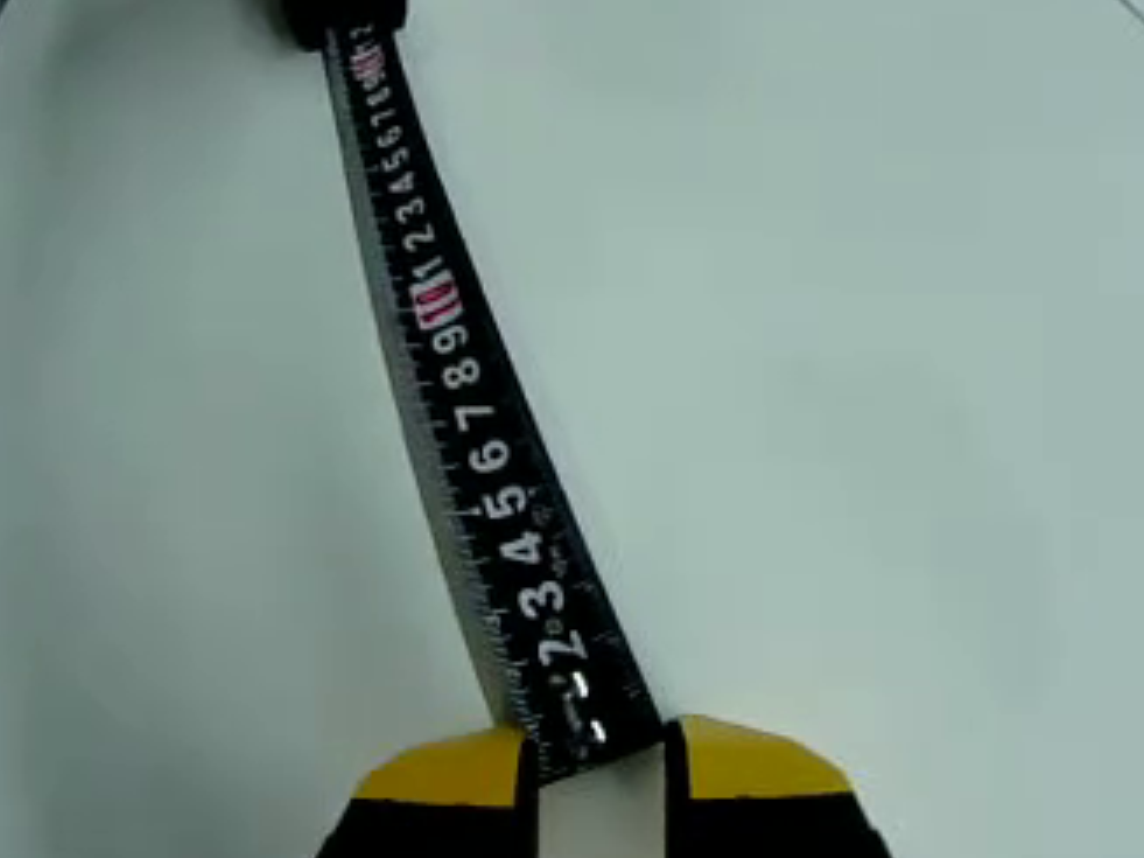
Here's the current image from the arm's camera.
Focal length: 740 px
the tape measure depth value: 5 inches
the tape measure breadth: 1 inch
